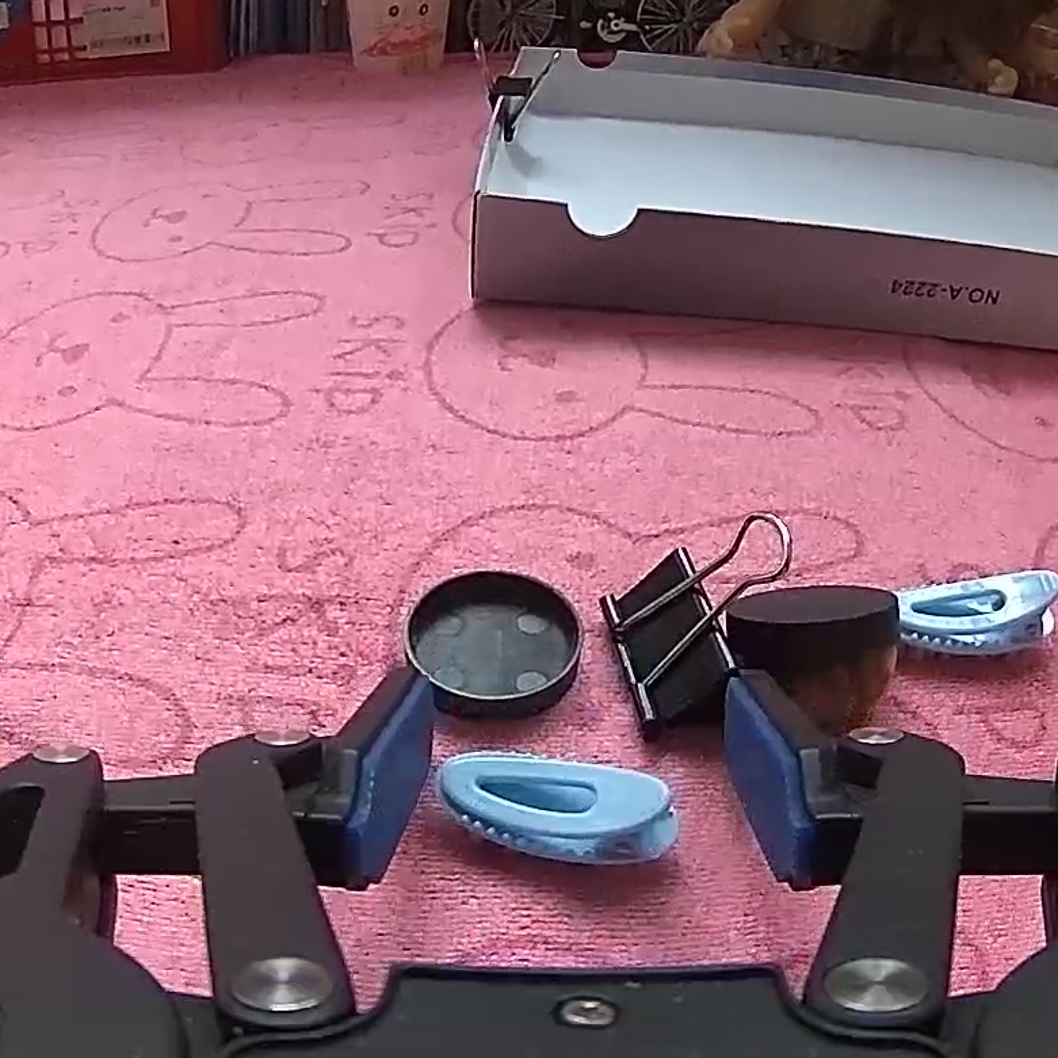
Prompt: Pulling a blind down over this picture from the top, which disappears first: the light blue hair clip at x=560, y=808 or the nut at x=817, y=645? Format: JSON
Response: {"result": "the nut"}

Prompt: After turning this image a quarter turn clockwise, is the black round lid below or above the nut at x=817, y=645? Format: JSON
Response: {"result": "above"}

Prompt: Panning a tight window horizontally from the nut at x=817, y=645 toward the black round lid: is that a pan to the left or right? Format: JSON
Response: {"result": "left"}

